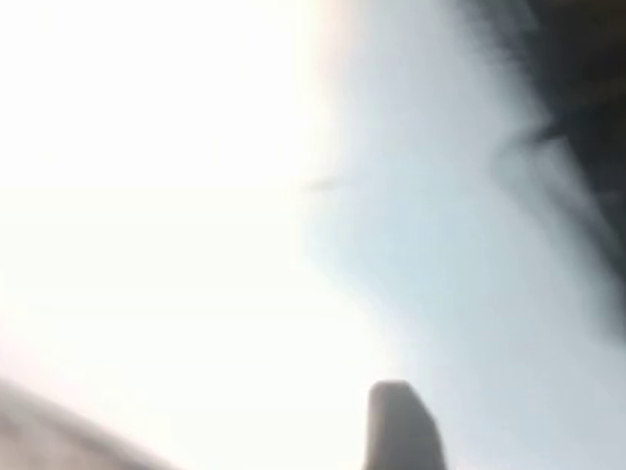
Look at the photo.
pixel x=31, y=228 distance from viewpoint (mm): 353
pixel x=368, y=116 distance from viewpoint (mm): 308
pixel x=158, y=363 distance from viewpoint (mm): 344
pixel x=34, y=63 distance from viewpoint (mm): 342
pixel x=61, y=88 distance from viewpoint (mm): 340
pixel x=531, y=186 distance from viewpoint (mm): 294
